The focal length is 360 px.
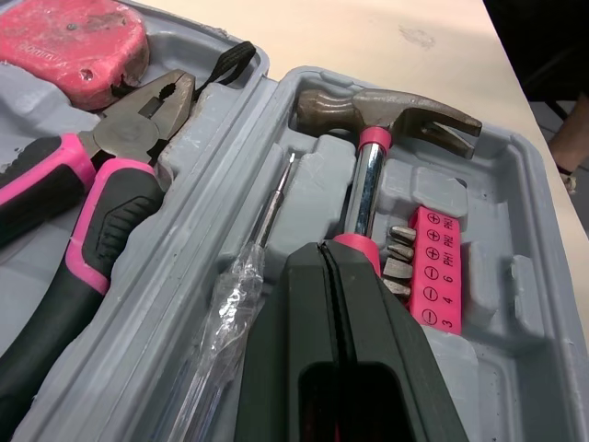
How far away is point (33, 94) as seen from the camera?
13.3 centimetres

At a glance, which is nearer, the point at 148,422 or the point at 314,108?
the point at 148,422

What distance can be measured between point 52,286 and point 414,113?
0.142m

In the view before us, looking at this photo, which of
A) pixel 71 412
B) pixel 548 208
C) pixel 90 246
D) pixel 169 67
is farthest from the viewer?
pixel 169 67

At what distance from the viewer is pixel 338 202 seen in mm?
128

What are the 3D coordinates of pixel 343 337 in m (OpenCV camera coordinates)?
(0.009, 0.021, 0.063)

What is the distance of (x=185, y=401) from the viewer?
0.283ft

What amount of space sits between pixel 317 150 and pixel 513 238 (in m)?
0.085

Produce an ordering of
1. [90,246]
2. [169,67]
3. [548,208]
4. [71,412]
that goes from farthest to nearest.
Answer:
1. [169,67]
2. [548,208]
3. [90,246]
4. [71,412]

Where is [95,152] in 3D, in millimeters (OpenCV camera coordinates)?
(-66, -22, 121)

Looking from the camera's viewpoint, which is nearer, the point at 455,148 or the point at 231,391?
the point at 231,391

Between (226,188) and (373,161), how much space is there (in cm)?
5.7

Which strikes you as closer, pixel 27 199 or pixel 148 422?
pixel 148 422

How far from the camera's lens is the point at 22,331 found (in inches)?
3.41

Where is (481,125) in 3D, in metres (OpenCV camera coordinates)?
(0.081, -0.040, 0.155)

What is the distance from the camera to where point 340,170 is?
5.43 inches

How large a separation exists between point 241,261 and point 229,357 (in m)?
0.028

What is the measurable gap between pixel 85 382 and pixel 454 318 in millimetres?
99

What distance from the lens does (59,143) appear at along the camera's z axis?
0.115m

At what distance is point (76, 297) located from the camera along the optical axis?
92 millimetres

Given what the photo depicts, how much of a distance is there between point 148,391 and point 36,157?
0.081 meters

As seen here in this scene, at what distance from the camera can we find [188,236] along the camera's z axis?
0.108m

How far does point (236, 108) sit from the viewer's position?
0.145 metres
